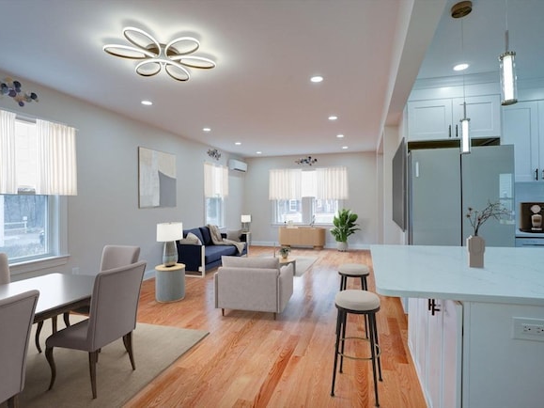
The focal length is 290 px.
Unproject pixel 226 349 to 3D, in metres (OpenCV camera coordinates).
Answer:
(-0.42, 1.35, 2.75)

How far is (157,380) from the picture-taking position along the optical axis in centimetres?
229

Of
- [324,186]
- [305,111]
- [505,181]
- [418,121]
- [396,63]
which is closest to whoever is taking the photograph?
[396,63]

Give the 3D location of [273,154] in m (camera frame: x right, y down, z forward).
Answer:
(0.07, -1.50, 8.92)

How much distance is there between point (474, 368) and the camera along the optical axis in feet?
4.13

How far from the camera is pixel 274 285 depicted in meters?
3.37

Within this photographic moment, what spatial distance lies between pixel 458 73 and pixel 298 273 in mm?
3990

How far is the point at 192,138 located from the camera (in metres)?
6.58

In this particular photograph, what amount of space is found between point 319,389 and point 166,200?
4635 millimetres

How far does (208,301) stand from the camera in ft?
13.4

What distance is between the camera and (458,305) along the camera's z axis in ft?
4.23

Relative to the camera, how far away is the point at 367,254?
7516mm

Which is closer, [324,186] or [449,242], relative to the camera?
[449,242]

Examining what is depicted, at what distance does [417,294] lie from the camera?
131 centimetres

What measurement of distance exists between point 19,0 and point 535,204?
18.2ft

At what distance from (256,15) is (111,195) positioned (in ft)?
11.8

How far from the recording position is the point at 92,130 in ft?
14.3

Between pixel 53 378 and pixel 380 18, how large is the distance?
3596 millimetres

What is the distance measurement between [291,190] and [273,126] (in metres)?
3.67

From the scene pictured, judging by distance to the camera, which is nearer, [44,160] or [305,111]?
[44,160]

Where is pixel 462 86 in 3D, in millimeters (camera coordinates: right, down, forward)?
(2191, -1353, 3286)

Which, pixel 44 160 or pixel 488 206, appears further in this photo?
pixel 44 160

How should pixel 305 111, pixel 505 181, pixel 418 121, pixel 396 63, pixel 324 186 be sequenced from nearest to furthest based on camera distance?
1. pixel 396 63
2. pixel 505 181
3. pixel 418 121
4. pixel 305 111
5. pixel 324 186
